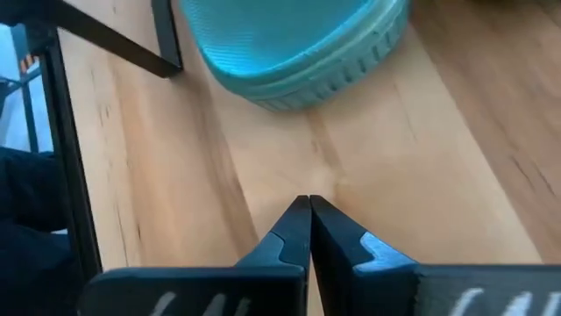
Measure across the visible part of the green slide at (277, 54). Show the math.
Real size ≈ 6.5 cm
Edges: (202, 54), (387, 54)
Size in pixels = 387 - 202 = 185 px
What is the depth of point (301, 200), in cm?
9.9
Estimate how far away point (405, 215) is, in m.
0.099
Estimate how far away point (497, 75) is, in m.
0.093
